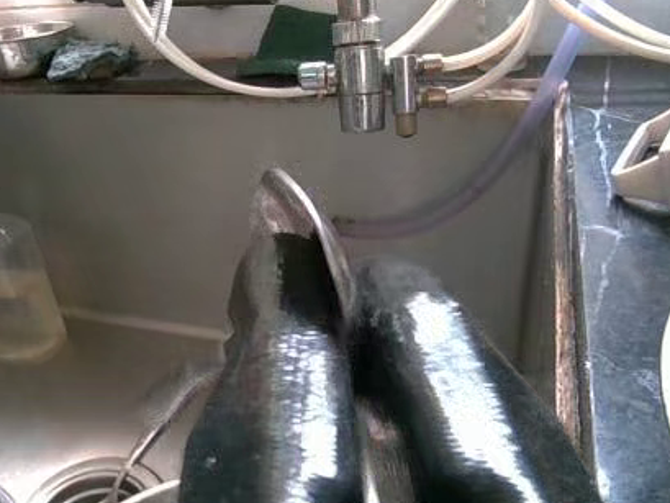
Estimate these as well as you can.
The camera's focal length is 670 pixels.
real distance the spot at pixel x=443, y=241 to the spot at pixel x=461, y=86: 16 cm
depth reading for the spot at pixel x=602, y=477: 13 cm
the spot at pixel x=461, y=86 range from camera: 34 cm
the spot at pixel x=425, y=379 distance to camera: 7 cm
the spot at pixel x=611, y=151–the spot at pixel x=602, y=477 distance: 20 cm
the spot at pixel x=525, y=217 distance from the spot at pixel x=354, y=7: 20 cm
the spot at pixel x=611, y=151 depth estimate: 30 cm
